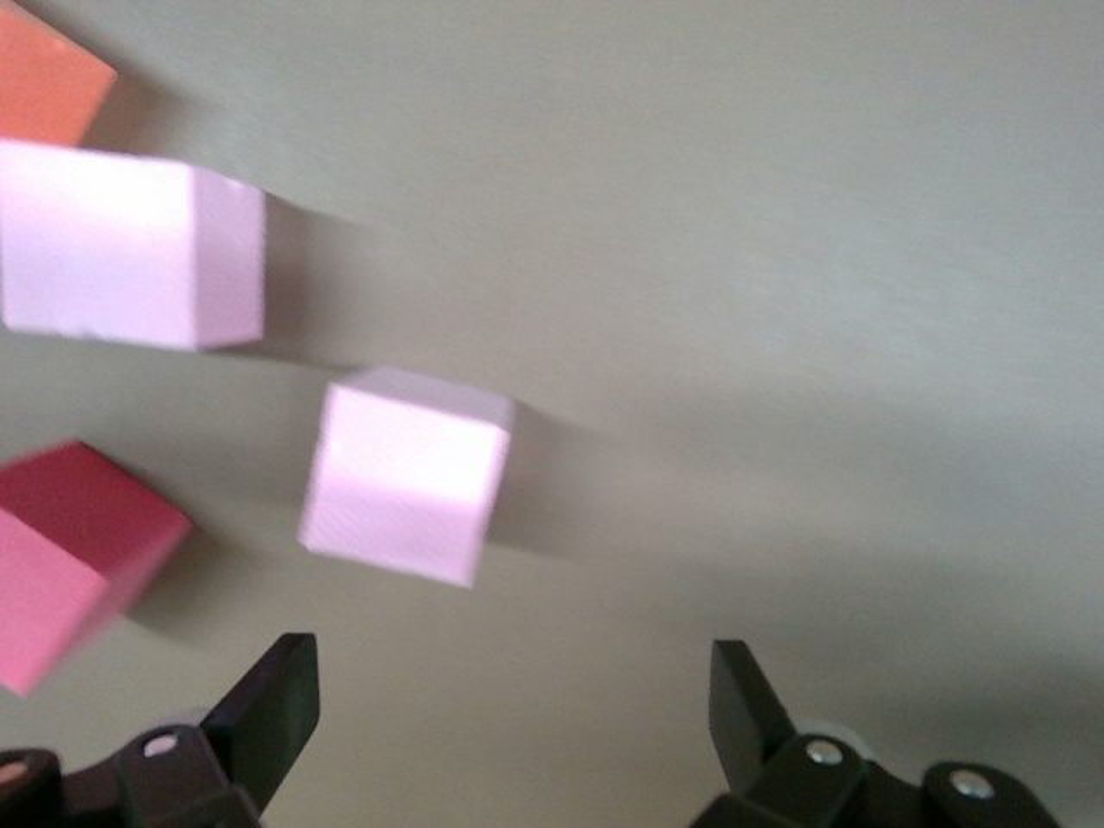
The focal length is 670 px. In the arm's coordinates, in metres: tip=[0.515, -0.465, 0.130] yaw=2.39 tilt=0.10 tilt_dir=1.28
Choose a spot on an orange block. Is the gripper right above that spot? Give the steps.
Orange block: at (56, 85)
Where the gripper would land: (521, 506)
Gap right in the image ≈ -0.164 m
Gap up in the image ≈ 0.171 m
Image right, in the arm's axes = (cos(yaw), sin(yaw)) = (cos(2.39), sin(2.39)) = (-0.731, 0.683)
Image up, in the arm's axes = (-sin(yaw), cos(yaw)) = (-0.683, -0.731)
Move = gap right × image right + gap up × image up = -0.164 × (-0.731, 0.683) + 0.171 × (-0.683, -0.731) = (0.003, -0.237) m
Goal = tip + move = (0.515, -0.465) + (0.003, -0.237) = (0.518, -0.702) m
Distance to move = √(0.003² + (-0.237)²) = 0.237 m
Lined up (within 0.02 m)? 0.237 ≥ 0.02, so no
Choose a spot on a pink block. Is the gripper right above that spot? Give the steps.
Pink block: at (125, 249)
Where the gripper would land: (521, 506)
Gap right in the image ≈ -0.126 m
Gap up in the image ≈ 0.110 m
Image right, in the arm's axes = (cos(yaw), sin(yaw)) = (cos(2.39), sin(2.39)) = (-0.731, 0.683)
Image up, in the arm's axes = (-sin(yaw), cos(yaw)) = (-0.683, -0.731)
Move = gap right × image right + gap up × image up = -0.126 × (-0.731, 0.683) + 0.110 × (-0.683, -0.731) = (0.017, -0.166) m
Goal = tip + move = (0.515, -0.465) + (0.017, -0.166) = (0.532, -0.631) m
Distance to move = √(0.017² + (-0.166)²) = 0.167 m
Lined up (within 0.02 m)? 0.167 ≥ 0.02, so no
